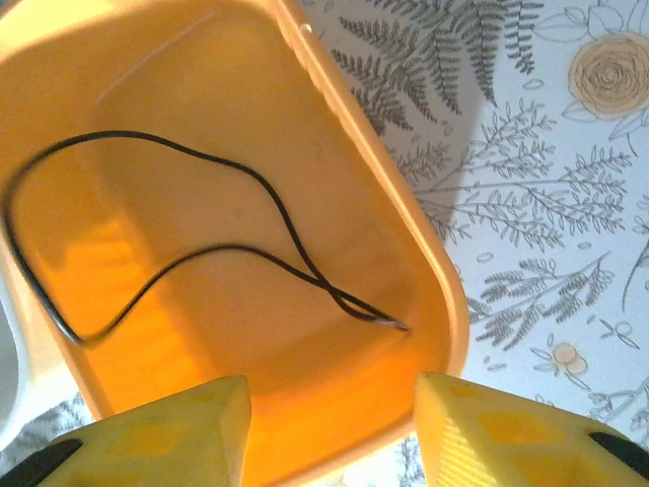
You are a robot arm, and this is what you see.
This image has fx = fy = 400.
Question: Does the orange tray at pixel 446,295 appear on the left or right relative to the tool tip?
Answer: For the orange tray at pixel 446,295, it's right.

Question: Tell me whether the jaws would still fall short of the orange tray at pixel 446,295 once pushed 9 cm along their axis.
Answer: no

